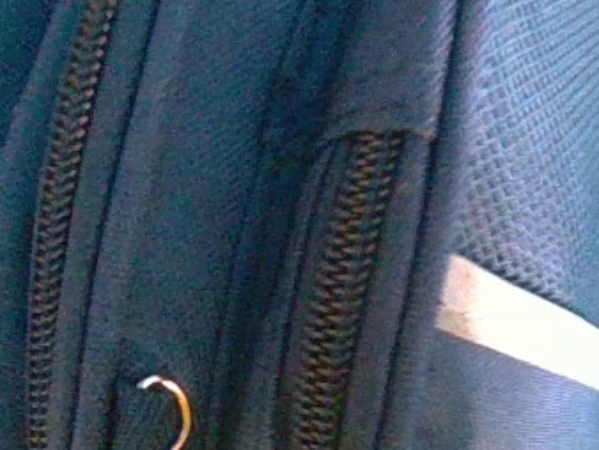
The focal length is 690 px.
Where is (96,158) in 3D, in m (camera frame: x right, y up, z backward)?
(-0.022, 0.007, -0.080)

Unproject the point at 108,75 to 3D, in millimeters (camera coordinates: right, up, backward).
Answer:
(-21, 16, -80)

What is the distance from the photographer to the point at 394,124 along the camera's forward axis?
0.248ft

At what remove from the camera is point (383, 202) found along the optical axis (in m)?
0.08

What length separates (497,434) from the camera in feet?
0.30

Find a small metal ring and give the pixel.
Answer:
[151,422]

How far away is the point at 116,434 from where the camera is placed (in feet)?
0.28

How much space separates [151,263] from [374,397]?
3.1 cm

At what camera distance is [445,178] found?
0.07 metres

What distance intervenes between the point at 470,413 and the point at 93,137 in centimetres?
5.8

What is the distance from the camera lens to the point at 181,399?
8.5 centimetres

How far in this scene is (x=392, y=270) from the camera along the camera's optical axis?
75 millimetres

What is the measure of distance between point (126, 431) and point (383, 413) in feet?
0.10

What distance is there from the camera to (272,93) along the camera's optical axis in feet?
0.28
